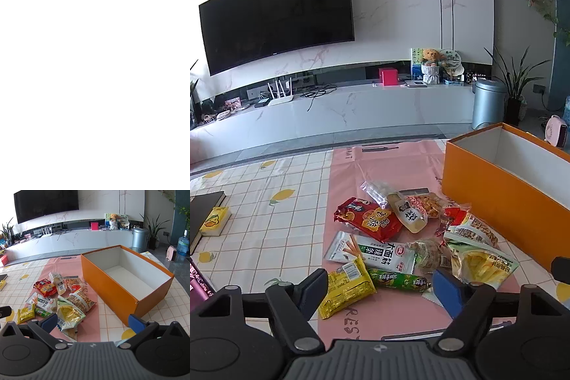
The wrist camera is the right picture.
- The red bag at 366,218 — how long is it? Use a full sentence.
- The true length of the red bag at 366,218, not its pixel size, is 114 millimetres.
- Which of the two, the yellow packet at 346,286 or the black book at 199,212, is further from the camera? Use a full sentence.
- In terms of distance to the camera, between the yellow packet at 346,286 and the black book at 199,212 the larger belongs to the black book.
